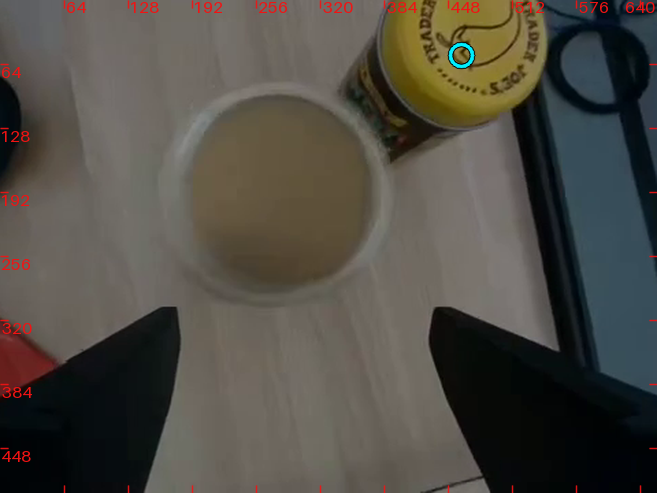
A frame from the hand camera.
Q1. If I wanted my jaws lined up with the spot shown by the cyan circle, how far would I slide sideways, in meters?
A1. Right 0.05 metres

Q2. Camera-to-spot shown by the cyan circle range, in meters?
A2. 0.13 metres

